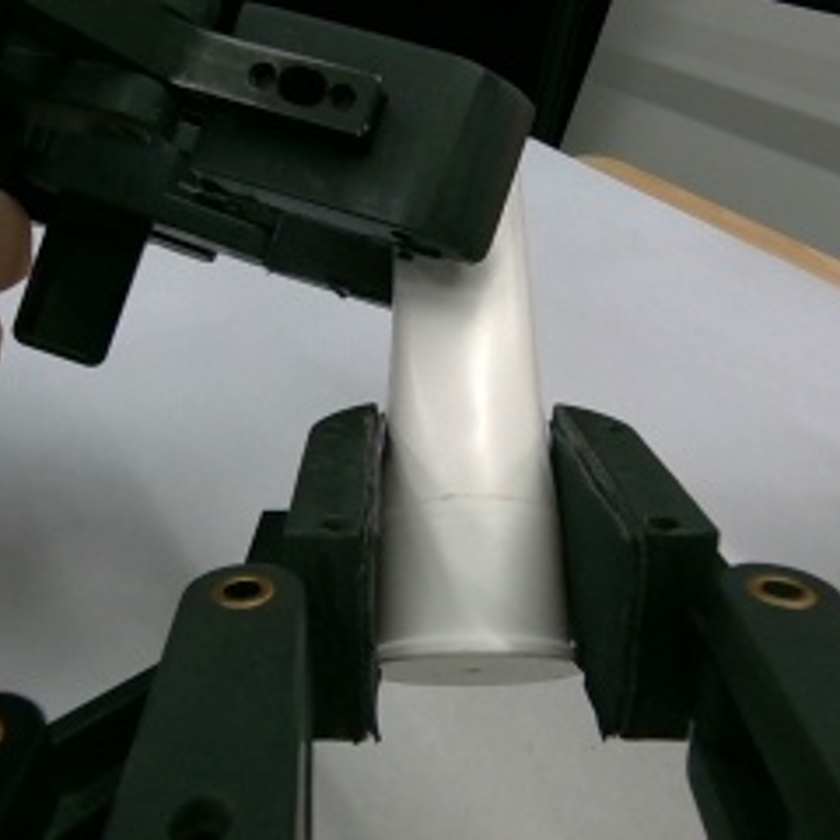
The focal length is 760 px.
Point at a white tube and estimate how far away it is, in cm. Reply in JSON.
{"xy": [474, 624], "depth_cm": 7.3}
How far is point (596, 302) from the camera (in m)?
0.366
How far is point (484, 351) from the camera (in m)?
0.084
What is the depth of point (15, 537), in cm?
20.9
